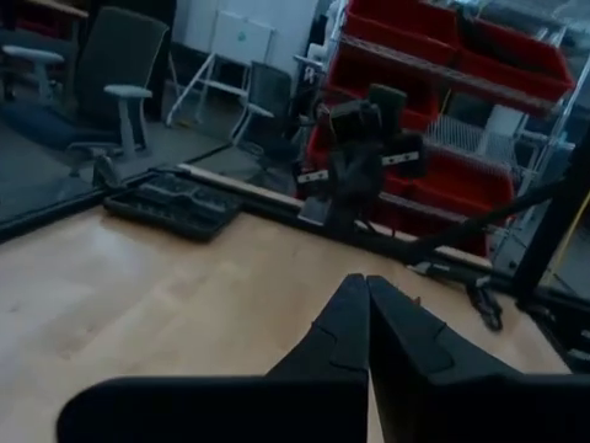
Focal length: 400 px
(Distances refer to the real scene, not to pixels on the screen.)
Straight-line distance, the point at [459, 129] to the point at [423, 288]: 1.845 metres.
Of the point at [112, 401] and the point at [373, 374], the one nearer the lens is the point at [112, 401].
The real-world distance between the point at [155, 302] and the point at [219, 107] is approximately 5.037 metres.
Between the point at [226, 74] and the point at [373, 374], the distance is 5.463 metres.
